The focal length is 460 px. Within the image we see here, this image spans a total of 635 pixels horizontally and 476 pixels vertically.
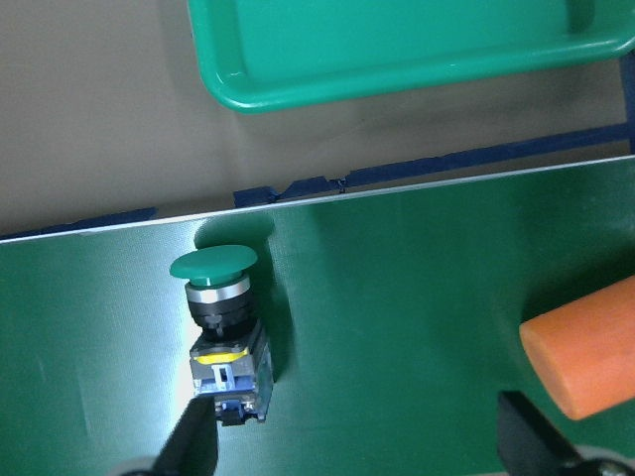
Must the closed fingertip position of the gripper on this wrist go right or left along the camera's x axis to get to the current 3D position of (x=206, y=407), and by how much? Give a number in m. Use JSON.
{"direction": "left", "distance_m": 0.045}

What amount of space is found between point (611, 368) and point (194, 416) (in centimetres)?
16.2

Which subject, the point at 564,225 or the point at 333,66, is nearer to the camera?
the point at 564,225

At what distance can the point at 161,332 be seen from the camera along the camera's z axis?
0.234 meters

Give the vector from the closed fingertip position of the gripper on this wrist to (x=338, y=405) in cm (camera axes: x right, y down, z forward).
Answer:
(-0.2, 2.7, 7.4)

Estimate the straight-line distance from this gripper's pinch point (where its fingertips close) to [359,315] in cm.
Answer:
7.1

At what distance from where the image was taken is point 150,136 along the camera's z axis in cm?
28.9

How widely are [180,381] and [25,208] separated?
6.44 inches

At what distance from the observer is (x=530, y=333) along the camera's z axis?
0.199 meters

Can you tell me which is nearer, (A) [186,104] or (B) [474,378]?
(B) [474,378]

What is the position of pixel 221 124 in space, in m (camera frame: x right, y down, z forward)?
(-0.061, -0.071, 0.286)

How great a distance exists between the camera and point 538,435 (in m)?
0.117

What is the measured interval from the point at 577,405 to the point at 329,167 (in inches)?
7.07

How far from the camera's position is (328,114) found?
0.282 meters

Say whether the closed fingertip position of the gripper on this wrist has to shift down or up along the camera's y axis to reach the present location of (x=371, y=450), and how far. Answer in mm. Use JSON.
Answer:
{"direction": "down", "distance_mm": 51}

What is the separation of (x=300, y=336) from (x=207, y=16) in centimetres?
18.2

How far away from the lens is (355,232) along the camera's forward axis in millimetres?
224

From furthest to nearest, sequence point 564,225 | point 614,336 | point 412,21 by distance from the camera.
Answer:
point 412,21 → point 564,225 → point 614,336

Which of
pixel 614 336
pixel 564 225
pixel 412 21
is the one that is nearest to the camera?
pixel 614 336

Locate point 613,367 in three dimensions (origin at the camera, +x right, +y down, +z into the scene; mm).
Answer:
(118, 52, 185)

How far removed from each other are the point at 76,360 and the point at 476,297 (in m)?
0.205

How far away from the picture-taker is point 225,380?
0.199 m

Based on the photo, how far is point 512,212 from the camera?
21.8 centimetres

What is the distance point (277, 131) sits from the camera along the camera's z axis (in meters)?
0.285

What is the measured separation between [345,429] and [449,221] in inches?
4.62

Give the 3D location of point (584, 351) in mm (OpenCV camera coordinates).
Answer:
(108, 46, 187)

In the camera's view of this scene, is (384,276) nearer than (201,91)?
Yes
